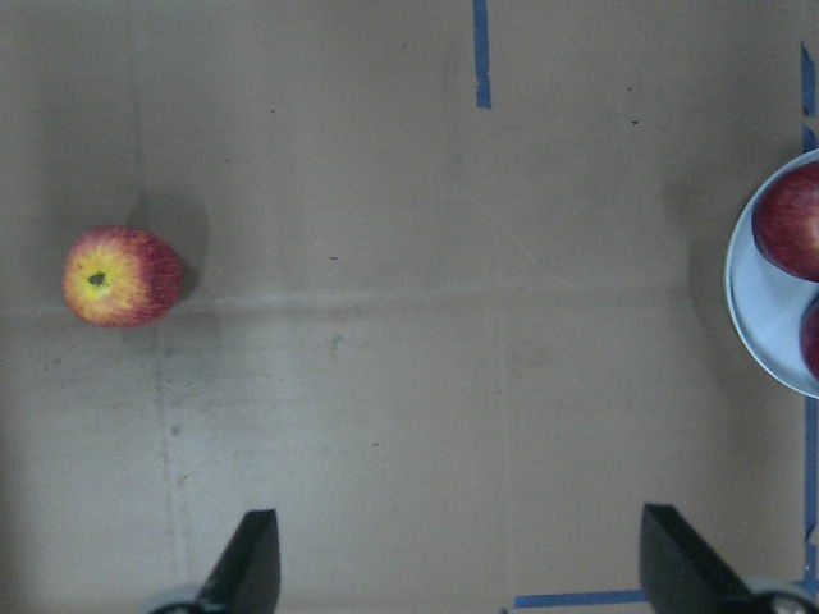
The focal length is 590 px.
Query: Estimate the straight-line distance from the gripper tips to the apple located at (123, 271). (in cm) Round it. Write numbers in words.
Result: Twenty-nine centimetres
